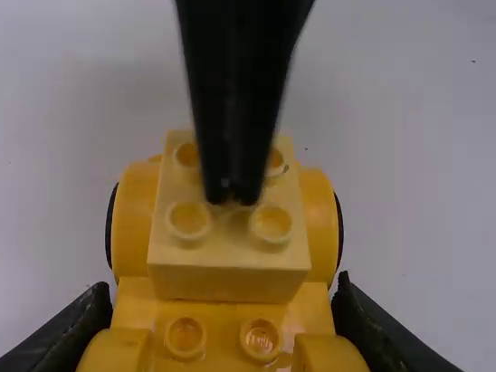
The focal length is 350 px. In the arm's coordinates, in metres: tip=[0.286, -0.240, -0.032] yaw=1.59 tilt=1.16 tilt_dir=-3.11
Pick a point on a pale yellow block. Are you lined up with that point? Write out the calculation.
Pale yellow block: pixel (229, 272)
Spot straight below the gripper: (215, 304)
Error right in the picture ≈ 0.004 m
Error up in the picture ≈ -0.005 m (measured in the arm's xy plane; from this camera angle, the point appears above the landing spot)
Picture right, in the arm's axes = (cos(yaw), sin(yaw)) = (cos(1.59), sin(1.59)) = (-0.019, 1.000)
Picture up, in the arm's axes = (-sin(yaw), cos(yaw)) = (-1.000, -0.019)
Move = error right · picture right + error up · picture up = 0.004 · (-0.019, 1.000) + (-0.005) · (-1.000, -0.019) = (0.005, 0.004) m
New position = tip + move = (0.286, -0.240) + (0.005, 0.004) = (0.291, -0.236) m
Length of the move = √(0.005² + 0.004²) = 0.006 m
Lined up (within 0.02 m)? 0.006 < 0.02, so yes
